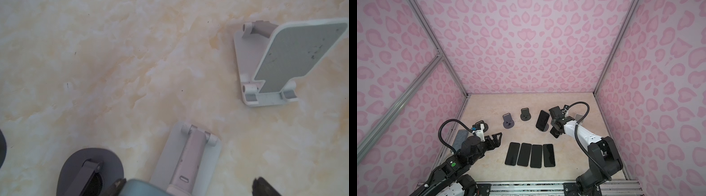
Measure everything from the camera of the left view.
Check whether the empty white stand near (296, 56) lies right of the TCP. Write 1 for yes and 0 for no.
1
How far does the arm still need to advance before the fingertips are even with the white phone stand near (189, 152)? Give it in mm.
52 millimeters.
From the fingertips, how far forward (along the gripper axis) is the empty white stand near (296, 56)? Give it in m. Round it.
0.09 meters.
